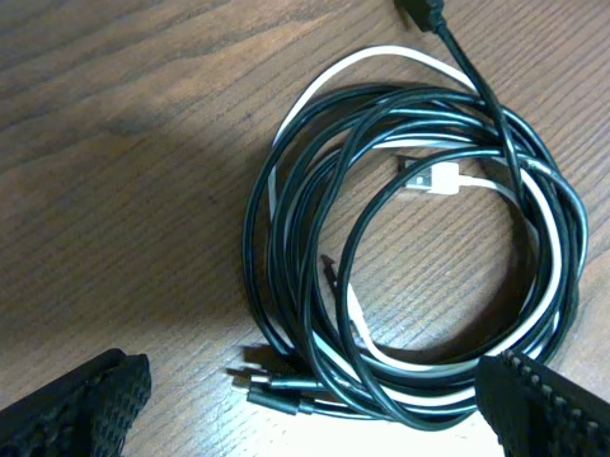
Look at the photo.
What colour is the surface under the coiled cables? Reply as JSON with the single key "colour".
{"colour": "brown"}
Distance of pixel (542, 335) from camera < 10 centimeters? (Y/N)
N
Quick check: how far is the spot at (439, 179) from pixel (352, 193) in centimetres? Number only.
3.9
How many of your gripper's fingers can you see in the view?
Two fingers
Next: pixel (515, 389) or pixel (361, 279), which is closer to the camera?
pixel (515, 389)
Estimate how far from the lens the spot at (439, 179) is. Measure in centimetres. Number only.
18.2
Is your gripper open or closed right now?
Open
